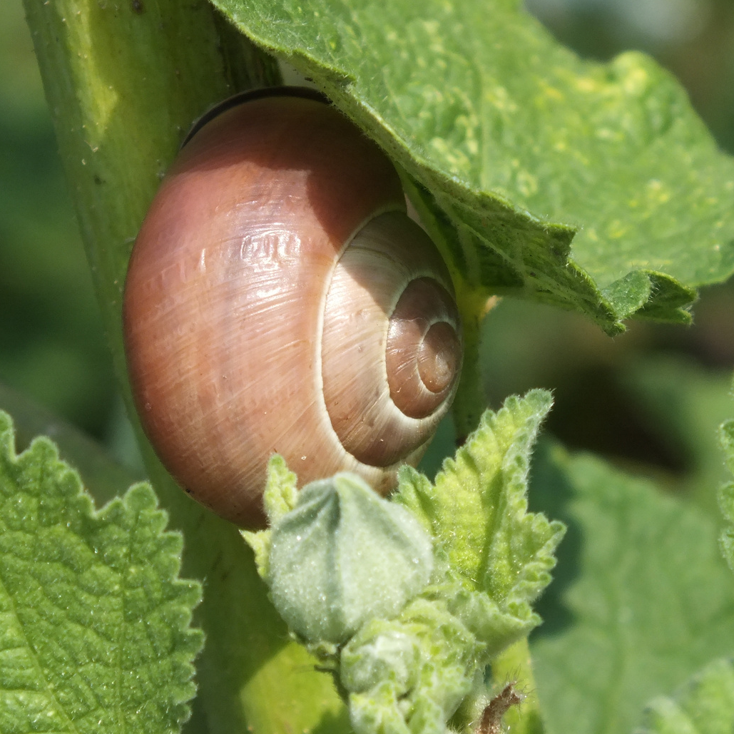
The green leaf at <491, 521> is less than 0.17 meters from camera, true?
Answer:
yes
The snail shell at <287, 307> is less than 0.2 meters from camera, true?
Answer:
yes
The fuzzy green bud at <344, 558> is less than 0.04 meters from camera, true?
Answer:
no
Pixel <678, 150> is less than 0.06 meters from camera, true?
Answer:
no
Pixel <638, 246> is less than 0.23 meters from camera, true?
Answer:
yes
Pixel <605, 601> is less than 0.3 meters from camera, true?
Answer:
yes
